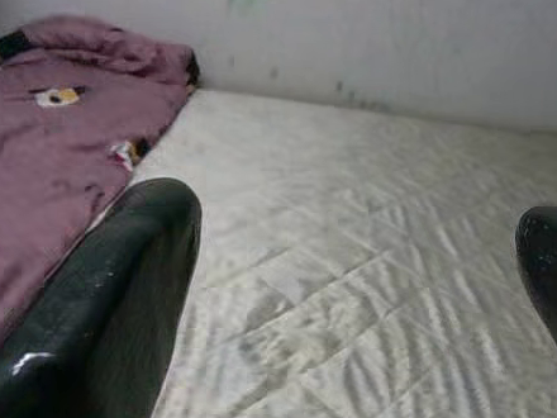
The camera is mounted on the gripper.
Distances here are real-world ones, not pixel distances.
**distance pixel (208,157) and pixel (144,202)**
The estimated distance from pixel (144,202) to pixel (208,157) is 1.002 m.

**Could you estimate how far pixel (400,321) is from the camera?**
From the viewpoint of this photo, pixel (400,321) is 0.703 m away.

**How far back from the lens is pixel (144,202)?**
Pixel (144,202) is at a depth of 0.089 m.

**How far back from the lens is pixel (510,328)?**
The camera is separated from pixel (510,328) by 0.710 m.

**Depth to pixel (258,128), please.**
Pixel (258,128) lies at roughly 1.247 m from the camera.

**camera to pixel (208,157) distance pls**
By my estimate, pixel (208,157) is 1.079 m from the camera.

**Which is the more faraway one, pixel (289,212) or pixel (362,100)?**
Of pixel (289,212) and pixel (362,100), the one with the larger depth is pixel (362,100).

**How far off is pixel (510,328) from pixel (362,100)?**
Pixel (362,100) and pixel (510,328) are 0.912 m apart.

